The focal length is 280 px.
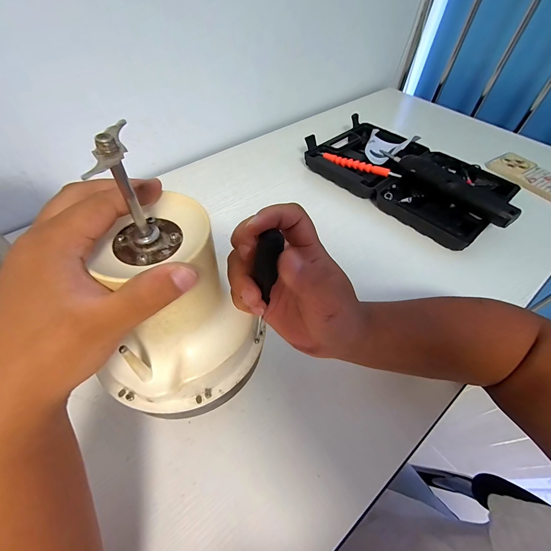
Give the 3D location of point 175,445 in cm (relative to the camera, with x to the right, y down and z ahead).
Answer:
(-10.0, 17.0, 27.7)

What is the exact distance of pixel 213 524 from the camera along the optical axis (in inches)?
9.55

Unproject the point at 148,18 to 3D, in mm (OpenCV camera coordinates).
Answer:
(-590, -1190, 1283)

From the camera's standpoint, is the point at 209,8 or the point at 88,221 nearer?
the point at 88,221

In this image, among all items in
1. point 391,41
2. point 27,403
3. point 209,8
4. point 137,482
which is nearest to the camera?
point 27,403

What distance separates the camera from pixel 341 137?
25.04 inches

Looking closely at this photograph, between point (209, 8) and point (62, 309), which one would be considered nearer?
point (62, 309)

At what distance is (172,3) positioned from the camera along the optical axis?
1.236 meters

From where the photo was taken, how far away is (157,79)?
145.3 centimetres

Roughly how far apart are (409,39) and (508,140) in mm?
430

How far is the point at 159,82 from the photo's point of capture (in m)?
1.458

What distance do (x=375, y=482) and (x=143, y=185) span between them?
329 mm

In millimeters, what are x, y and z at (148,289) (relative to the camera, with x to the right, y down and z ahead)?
(-61, 7, 133)

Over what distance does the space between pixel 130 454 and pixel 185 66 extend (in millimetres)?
1732

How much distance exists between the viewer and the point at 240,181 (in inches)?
22.06

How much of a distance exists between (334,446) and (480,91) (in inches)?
40.41

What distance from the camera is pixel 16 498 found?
124 mm

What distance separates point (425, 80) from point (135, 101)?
1.417m

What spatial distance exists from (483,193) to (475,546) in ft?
1.442

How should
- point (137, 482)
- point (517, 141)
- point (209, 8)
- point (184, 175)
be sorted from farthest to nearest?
point (209, 8) → point (517, 141) → point (184, 175) → point (137, 482)

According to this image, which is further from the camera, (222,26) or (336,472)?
(222,26)

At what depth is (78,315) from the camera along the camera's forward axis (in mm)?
128

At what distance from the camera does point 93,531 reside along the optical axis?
0.176 meters
